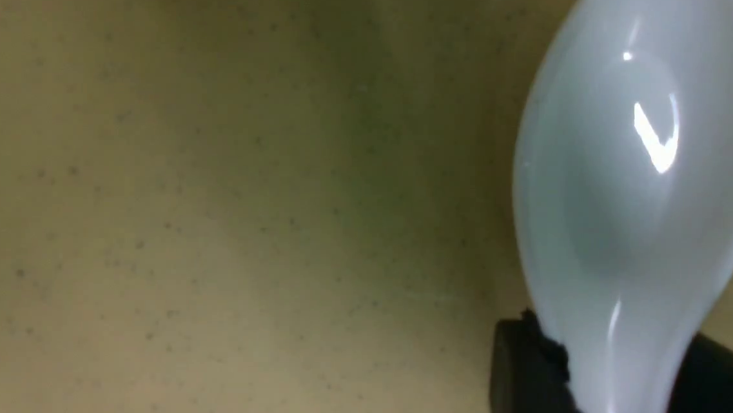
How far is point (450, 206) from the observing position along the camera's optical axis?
0.399 ft

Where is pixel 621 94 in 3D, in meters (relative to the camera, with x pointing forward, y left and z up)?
(0.115, -0.050, 0.022)

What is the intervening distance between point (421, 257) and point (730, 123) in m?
0.067

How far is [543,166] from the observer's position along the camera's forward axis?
11.9 cm

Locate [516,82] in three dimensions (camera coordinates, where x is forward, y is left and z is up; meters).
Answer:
(0.114, -0.029, 0.024)

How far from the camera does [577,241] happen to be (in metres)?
0.124

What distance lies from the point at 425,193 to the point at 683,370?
0.055m

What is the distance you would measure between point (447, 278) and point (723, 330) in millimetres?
68

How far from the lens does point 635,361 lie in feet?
0.397

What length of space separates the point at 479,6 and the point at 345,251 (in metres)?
0.056

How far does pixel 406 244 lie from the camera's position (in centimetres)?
12.4

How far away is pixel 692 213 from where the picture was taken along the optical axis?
12.4 centimetres

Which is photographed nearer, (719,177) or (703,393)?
(703,393)

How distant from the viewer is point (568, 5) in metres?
0.109

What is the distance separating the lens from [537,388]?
0.089m

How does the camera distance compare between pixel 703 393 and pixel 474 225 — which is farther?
pixel 474 225

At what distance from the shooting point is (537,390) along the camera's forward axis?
88 mm

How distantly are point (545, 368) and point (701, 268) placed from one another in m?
0.060

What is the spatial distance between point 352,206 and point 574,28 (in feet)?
0.180

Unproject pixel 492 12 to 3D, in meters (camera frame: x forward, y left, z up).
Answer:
(0.110, -0.024, 0.036)

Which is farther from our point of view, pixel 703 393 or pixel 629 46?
pixel 629 46
